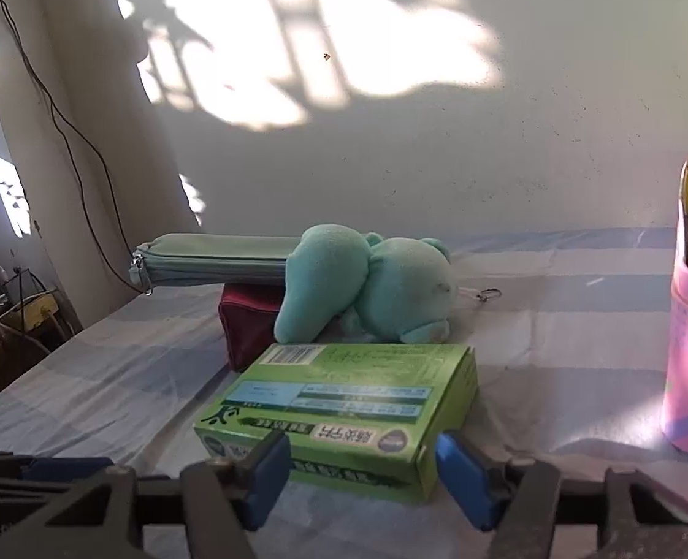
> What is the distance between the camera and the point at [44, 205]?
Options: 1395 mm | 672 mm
672 mm
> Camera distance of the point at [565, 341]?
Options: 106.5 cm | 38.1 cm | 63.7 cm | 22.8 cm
22.8 cm
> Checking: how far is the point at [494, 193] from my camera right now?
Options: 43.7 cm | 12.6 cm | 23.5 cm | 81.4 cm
43.7 cm
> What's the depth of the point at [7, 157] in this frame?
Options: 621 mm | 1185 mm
621 mm
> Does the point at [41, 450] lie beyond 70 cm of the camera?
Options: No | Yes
No
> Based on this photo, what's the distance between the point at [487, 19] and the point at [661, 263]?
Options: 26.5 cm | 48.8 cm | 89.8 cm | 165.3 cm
26.5 cm
